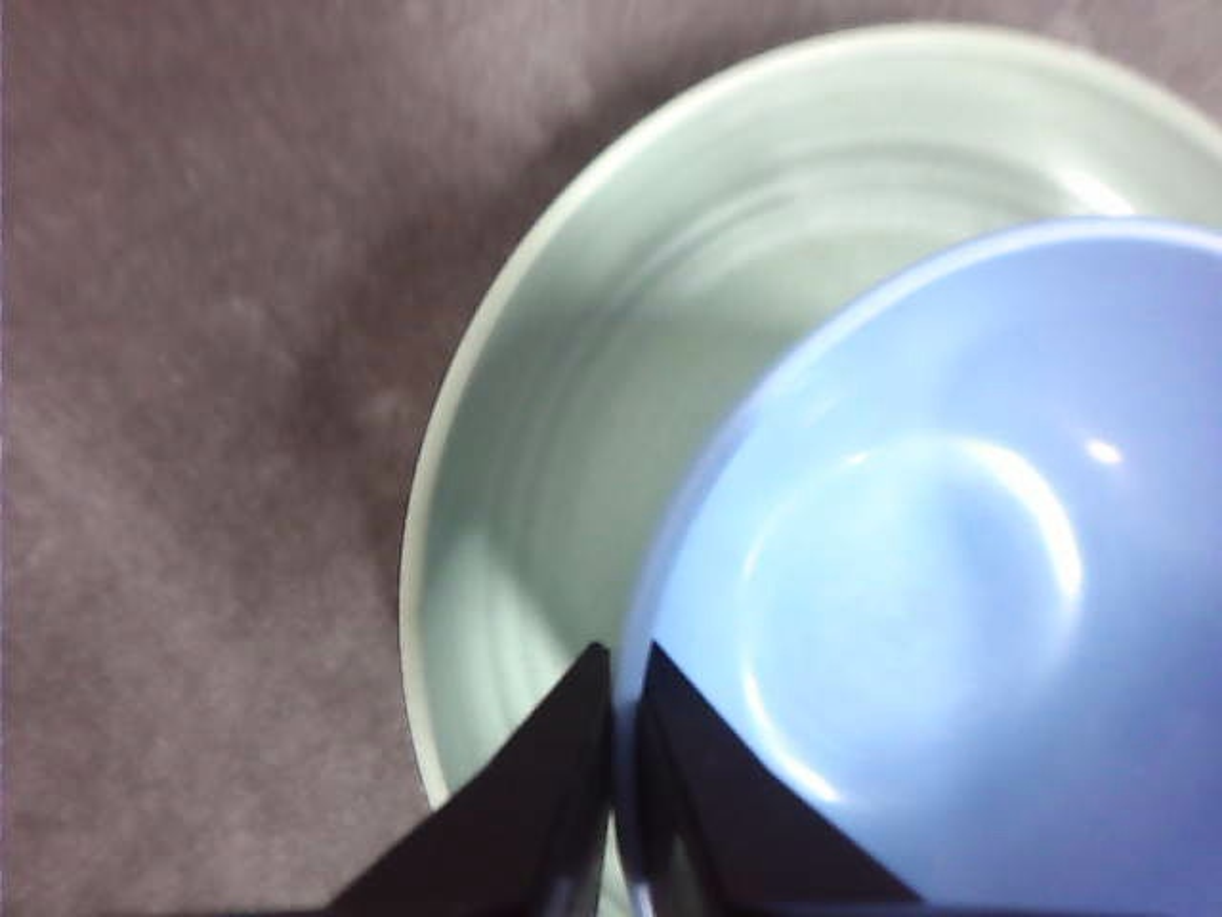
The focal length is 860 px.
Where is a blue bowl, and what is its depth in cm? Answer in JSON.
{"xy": [936, 568], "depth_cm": 16.6}
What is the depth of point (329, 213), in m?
0.158
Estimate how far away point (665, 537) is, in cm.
10.6
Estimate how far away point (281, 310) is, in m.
0.157
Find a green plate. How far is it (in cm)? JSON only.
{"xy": [846, 153], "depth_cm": 16.3}
